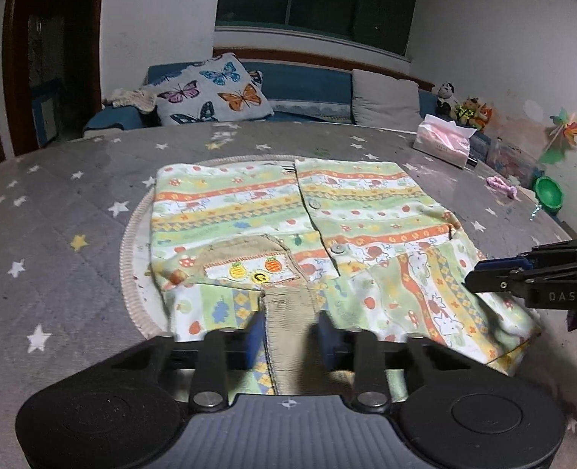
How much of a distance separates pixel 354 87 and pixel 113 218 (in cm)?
196.7

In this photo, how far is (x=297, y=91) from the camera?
172.8cm

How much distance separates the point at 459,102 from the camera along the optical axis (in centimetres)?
196.0

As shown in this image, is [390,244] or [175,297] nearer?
[175,297]

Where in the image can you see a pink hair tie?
(500, 184)

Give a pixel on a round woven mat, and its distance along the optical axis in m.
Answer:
[131,257], 0.208 m

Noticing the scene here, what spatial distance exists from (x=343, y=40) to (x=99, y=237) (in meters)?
2.728

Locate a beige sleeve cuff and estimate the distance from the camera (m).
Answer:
(288, 317), 0.163 m

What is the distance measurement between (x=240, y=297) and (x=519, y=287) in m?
0.199

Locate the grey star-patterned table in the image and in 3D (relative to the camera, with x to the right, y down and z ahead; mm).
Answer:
[61, 210], at (-259, -32, 244)

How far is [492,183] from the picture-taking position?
1.535ft

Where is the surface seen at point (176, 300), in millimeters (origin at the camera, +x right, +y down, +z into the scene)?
(-70, 40, 161)

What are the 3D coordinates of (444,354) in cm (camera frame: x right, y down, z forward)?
(5.3, 4.0, 7.9)

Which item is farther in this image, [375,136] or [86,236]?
[375,136]

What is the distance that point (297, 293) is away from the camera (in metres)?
0.179

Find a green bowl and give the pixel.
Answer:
(549, 194)

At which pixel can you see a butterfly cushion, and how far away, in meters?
[212,94], 1.319 meters

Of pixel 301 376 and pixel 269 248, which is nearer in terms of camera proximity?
pixel 301 376

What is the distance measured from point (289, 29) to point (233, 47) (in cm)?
67.4

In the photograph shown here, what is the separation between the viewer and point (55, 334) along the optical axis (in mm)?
137

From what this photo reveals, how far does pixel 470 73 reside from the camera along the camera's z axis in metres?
1.773

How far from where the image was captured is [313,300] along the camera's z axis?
176 millimetres

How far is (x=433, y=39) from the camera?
2.030 metres
